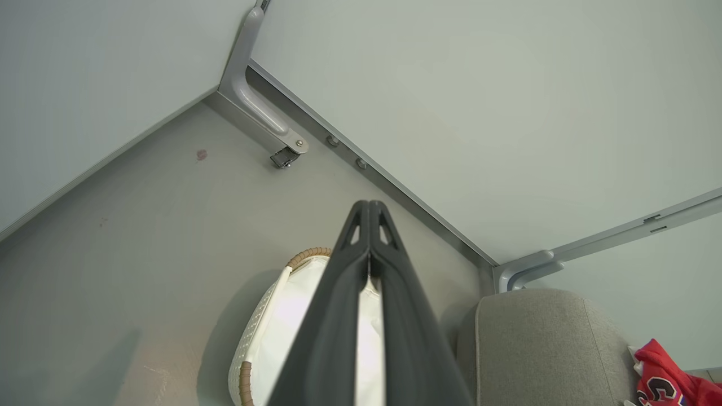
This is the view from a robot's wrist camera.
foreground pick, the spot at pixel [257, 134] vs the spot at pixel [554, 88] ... The spot at pixel [554, 88].
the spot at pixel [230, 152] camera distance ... 56.4 centimetres.
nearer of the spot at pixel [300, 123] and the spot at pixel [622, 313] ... The spot at pixel [300, 123].
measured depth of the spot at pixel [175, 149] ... 49.5 centimetres.
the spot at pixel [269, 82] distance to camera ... 63.9 centimetres.
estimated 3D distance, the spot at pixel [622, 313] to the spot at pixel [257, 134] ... 126.9 centimetres.
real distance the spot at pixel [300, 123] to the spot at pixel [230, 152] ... 22.2 centimetres.
